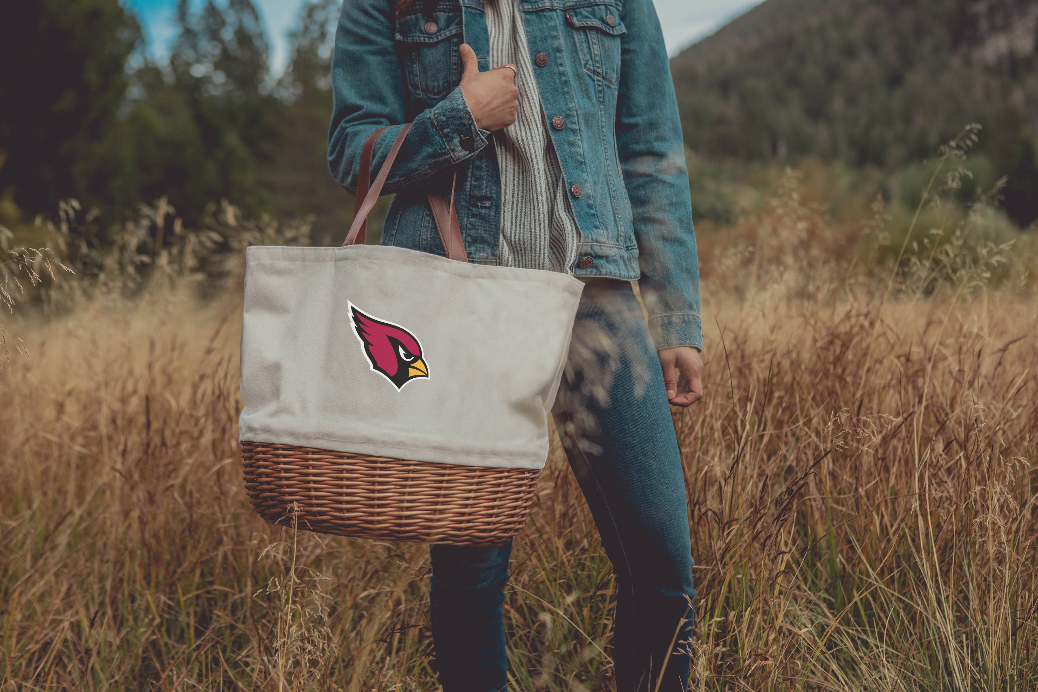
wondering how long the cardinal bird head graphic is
5.2 inches

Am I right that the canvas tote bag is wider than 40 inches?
no

